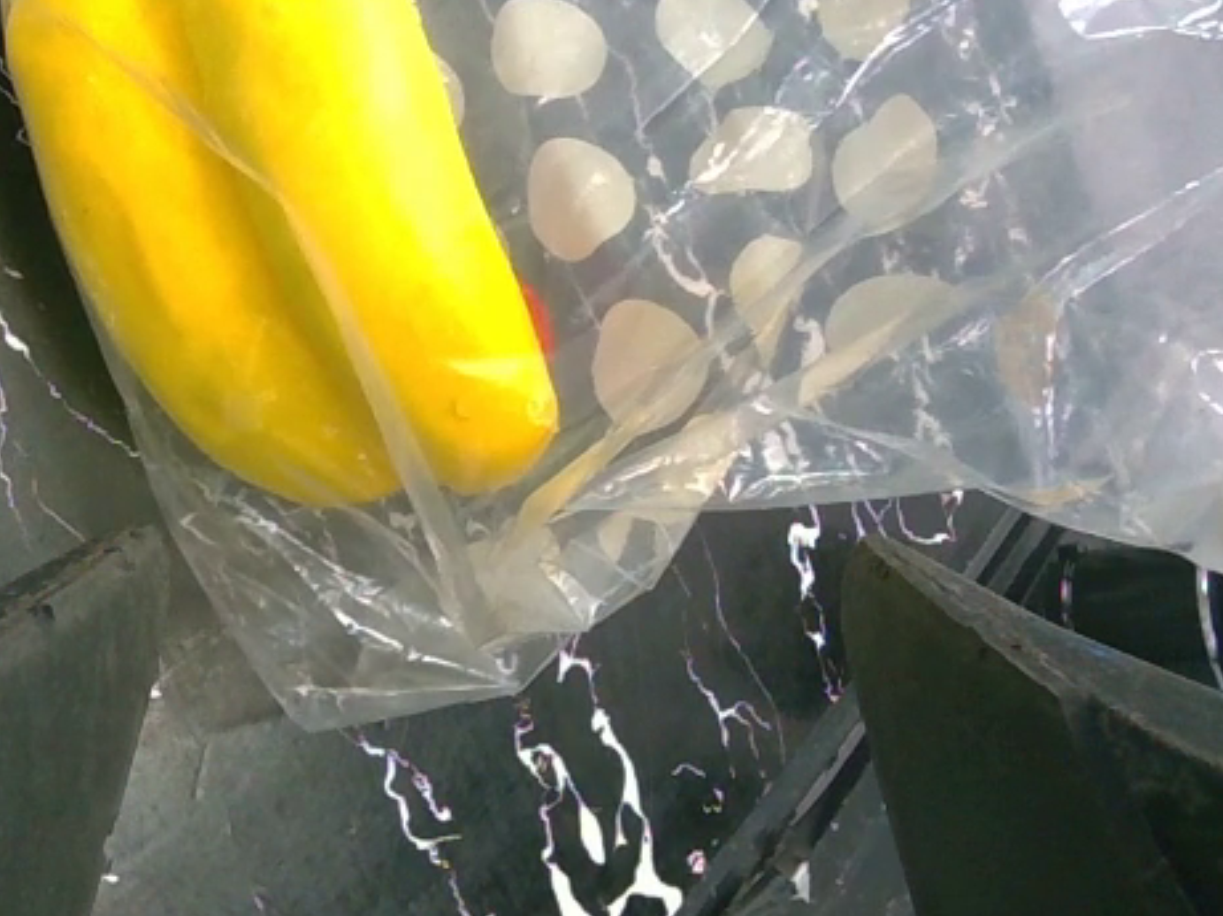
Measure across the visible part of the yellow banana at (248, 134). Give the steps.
Real size ≈ 6.7 cm
Opposite edges: (52, 207), (433, 66)
Size in the image = √((433 - 52)² + (207 - 66)²) = 406 px
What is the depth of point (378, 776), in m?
0.238
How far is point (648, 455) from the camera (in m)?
0.198
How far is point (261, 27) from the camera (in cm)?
17.0
